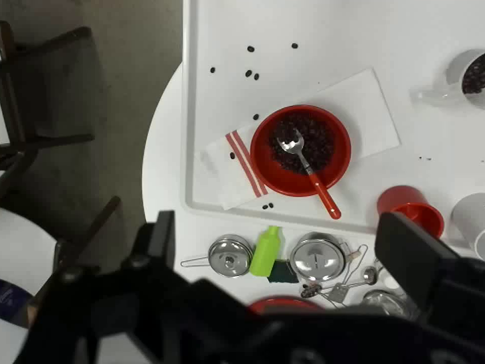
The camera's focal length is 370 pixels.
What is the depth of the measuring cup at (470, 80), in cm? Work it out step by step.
True size ≈ 8.9 cm
Endpoints: (470, 49), (470, 104)
Size in pixels = 104 − 49 = 55 px
Depth = focal length × true size / size in pixels = 370 × 8.9 / 55 = 59.9 cm
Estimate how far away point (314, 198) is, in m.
0.72
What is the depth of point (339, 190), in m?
0.70
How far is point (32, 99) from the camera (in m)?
1.71
